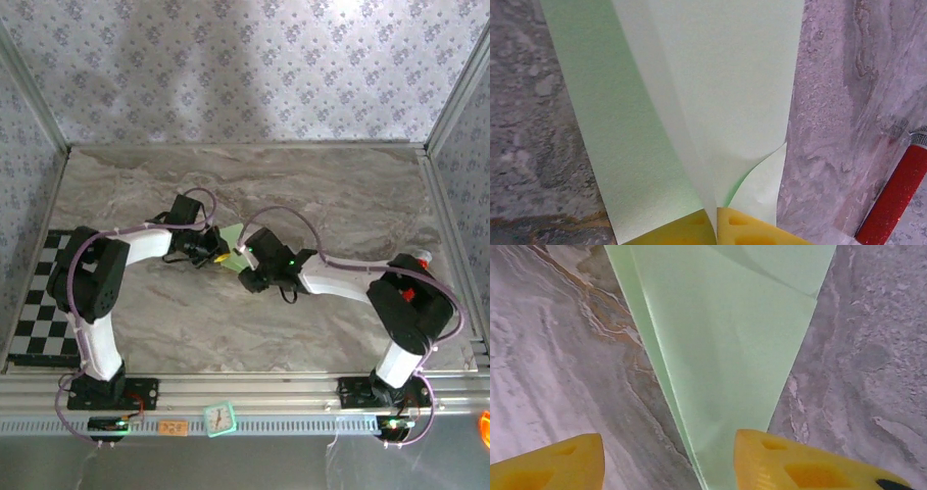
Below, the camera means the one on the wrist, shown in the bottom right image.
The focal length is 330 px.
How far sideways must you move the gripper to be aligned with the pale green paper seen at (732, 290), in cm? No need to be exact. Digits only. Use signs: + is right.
3

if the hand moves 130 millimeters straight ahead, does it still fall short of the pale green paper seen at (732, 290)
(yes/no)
No

